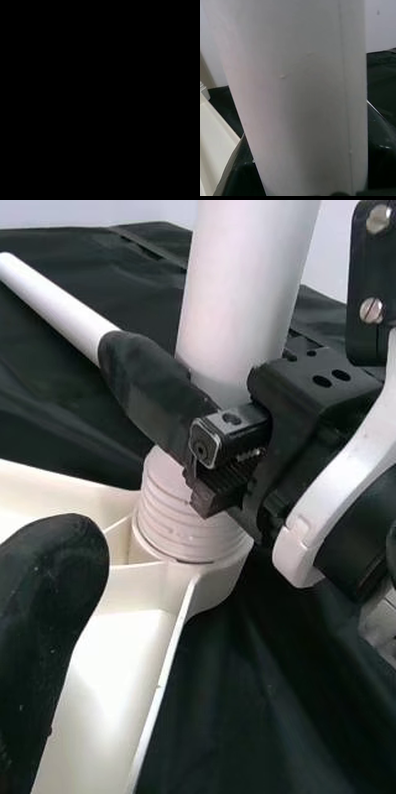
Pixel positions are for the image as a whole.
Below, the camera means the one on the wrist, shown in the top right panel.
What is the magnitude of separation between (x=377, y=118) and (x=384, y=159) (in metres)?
0.02

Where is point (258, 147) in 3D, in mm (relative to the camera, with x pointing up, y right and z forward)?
(-16, -13, 55)

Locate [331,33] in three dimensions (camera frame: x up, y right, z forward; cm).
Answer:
(1.8, 0.9, 4.7)

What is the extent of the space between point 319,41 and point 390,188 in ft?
0.18

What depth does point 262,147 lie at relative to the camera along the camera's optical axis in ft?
0.18

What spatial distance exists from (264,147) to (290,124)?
0.036ft

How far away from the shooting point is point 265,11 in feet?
0.14

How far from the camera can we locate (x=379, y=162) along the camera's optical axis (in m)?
0.06

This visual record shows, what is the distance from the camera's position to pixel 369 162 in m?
0.06

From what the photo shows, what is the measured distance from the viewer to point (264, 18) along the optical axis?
4.5cm

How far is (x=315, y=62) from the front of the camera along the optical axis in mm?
48

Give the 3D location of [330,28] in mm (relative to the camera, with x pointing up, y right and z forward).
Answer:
(19, 9, 47)

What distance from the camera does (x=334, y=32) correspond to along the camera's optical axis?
0.156ft

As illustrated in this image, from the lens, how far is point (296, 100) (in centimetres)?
5.2

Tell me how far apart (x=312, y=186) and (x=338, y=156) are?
1.3 cm

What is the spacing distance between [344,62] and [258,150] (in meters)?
0.04

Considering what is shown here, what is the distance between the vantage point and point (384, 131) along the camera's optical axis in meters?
0.06
